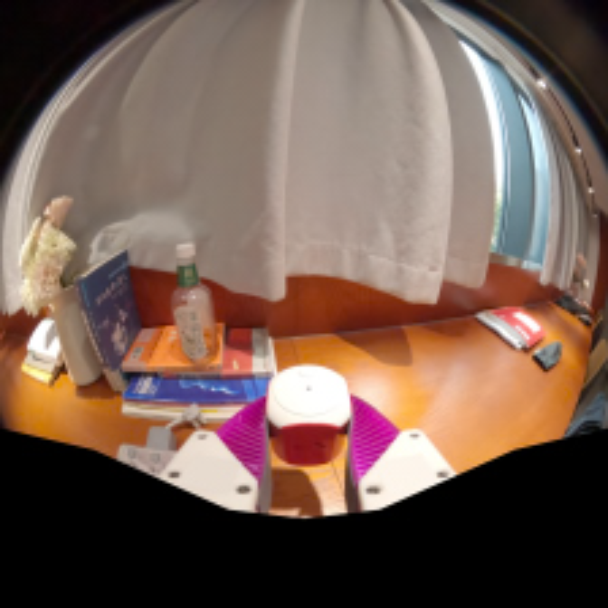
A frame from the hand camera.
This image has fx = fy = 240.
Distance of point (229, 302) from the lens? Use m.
0.491 meters

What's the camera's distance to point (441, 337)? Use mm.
569 millimeters

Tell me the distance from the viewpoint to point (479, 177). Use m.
0.365 meters

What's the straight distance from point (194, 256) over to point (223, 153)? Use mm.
190 millimeters

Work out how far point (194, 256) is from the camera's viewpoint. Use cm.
32.2 centimeters

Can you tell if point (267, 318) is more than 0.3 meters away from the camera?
yep

